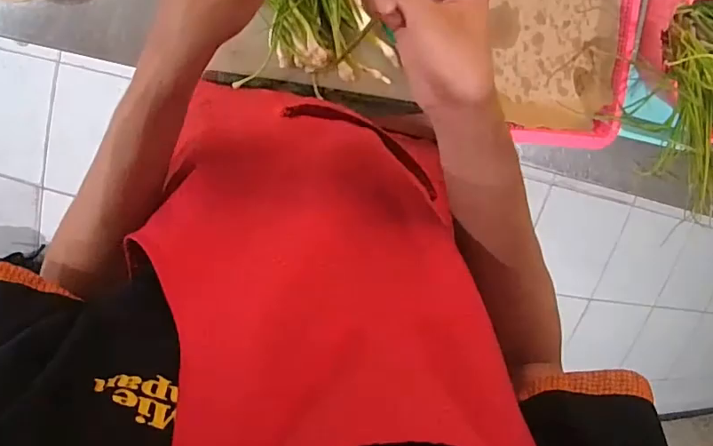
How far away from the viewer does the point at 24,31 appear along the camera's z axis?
22.18 inches

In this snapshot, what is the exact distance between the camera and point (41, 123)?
1439 millimetres

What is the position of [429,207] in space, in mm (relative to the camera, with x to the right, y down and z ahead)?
(57, -12, 423)

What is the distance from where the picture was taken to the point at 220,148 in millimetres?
392

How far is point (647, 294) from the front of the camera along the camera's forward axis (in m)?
2.153

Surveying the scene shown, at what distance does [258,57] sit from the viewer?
598 mm

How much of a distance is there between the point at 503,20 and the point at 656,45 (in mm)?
220

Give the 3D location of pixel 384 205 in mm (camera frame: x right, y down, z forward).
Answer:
(20, -12, 390)

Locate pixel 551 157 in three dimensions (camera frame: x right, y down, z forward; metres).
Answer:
(0.290, -0.089, 0.769)

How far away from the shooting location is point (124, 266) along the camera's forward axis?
0.366 meters

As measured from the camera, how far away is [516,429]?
0.287m

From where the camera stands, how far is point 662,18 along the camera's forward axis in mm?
620

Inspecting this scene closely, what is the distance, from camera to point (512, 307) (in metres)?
0.413
